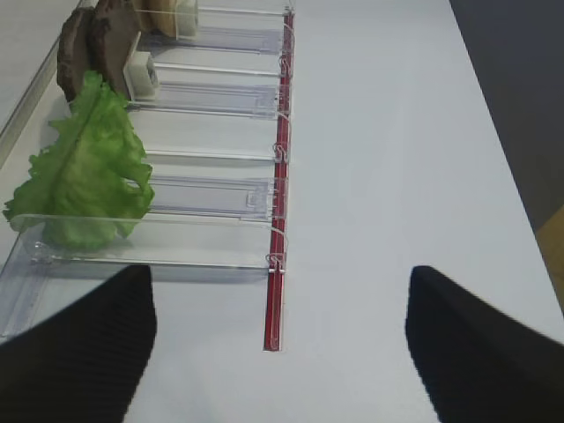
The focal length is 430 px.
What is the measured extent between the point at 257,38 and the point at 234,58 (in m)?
0.045

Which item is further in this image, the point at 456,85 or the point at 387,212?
the point at 456,85

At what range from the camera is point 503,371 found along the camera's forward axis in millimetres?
74

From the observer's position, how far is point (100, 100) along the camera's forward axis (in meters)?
0.278

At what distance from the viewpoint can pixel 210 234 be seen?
32.9 centimetres

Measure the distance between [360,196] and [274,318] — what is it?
5.07 inches

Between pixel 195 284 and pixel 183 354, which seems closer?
pixel 183 354

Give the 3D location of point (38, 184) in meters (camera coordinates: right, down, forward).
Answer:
(-0.156, -0.009, 0.275)

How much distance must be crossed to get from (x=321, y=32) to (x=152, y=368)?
397mm

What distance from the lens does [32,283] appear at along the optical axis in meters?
0.298

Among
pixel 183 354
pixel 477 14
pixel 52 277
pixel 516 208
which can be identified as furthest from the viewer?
pixel 477 14

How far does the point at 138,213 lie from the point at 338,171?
171 mm

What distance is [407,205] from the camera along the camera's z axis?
0.357 metres

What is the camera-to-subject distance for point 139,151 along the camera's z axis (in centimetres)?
27.0

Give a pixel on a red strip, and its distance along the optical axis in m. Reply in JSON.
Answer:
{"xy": [279, 228], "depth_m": 0.335}

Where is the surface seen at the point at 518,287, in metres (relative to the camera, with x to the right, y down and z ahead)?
(0.171, 0.066, 0.317)

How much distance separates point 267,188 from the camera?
35.9cm

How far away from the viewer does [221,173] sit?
365 mm

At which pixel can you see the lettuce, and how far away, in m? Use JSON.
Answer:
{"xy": [85, 168], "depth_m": 0.286}
